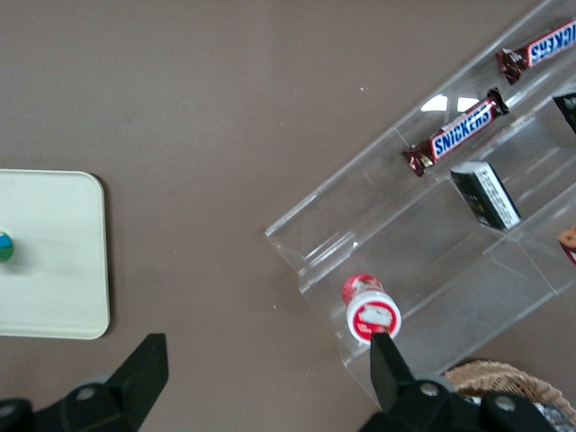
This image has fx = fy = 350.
Prompt: Depth to the surface at [98, 225], please.
A: 84.2 cm B: 53.0 cm C: 133.7 cm D: 212.4 cm
Response: B

Prompt: whether the surface at [282, 272] is farther from the viewer than the surface at [528, 199]
A: Yes B: No
Response: A

Prompt: Which has the larger distance to the camera, the surface at [293, 306] or the surface at [463, 408]?
A: the surface at [293, 306] B: the surface at [463, 408]
Response: A

